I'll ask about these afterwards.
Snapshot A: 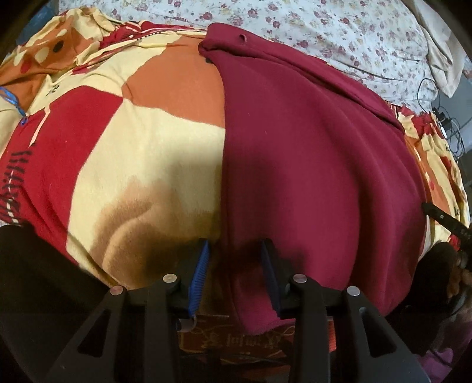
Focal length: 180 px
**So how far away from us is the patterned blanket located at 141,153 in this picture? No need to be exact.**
5 inches

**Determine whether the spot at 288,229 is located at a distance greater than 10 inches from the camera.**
no

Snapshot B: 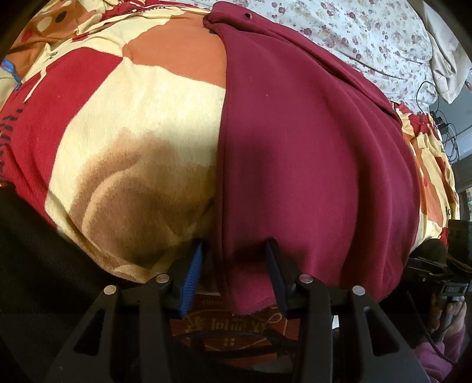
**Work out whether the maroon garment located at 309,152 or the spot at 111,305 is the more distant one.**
the maroon garment located at 309,152

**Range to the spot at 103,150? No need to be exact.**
4 inches

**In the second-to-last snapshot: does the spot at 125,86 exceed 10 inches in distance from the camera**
no

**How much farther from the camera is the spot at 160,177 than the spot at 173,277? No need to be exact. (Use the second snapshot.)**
1 inch

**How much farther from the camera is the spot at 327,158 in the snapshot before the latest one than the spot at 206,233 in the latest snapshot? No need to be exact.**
1 inch

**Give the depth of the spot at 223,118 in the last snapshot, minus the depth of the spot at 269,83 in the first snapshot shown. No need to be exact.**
-2 inches

